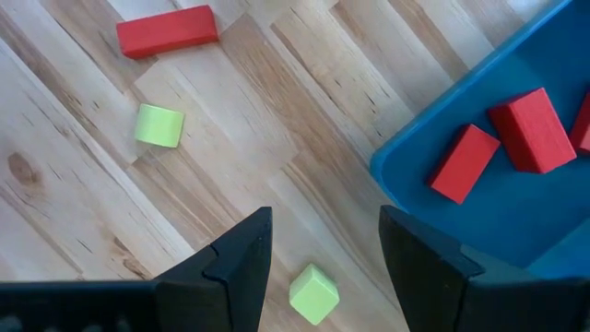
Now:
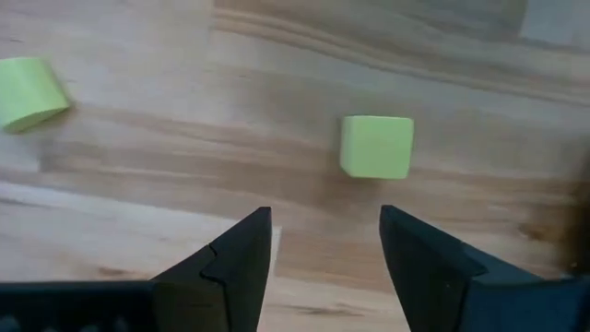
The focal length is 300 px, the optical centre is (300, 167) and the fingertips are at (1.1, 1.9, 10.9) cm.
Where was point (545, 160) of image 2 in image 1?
out of view
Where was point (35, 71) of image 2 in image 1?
[176, 123]
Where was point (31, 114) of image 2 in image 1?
[155, 143]
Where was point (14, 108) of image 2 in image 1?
[151, 136]
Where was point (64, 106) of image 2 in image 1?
[174, 146]
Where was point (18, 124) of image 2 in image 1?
[145, 141]
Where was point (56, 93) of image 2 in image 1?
[176, 139]
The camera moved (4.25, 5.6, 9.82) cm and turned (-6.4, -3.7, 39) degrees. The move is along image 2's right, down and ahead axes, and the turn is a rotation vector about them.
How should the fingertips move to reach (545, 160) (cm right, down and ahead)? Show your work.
Match in image 1: out of view, so can't triangulate
Estimated depth ≈ 18.0 cm
Right of the camera ≈ 14.9 cm
Down from the camera ≈ -0.4 cm
Offset = (right, down, depth) - fingertips = (14.9, -0.4, 18.0) - (1.1, 1.9, 10.9) = (13.8, -2.3, 7.1) cm
Between the fingers? no
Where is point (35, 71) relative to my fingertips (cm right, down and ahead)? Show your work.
Match in image 1: (176, 123)
Lens distortion: small
With the camera's turn undone = (176, 123) rotated by (6.4, 3.7, -39) degrees = (185, 173)
Disparity in x = 185 - 35 = 150 px
Pixels from centre = 185 - 300 = -115 px
Depth = (focal length * move right - pixels from centre * move ahead) / disparity = (300 * 4.25 - (-115) * 9.82) / 150 = (1275 - (-1129.3)) / 150 = 2404.3 / 150 = 16.0 cm
Right of the camera ≈ -14.4 cm
Down from the camera ≈ -5.2 cm
Offset = (right, down, depth) - fingertips = (-14.4, -5.2, 16.0) - (1.1, 1.9, 10.9) = (-15.5, -7.1, 5.1) cm
Between the fingers? no
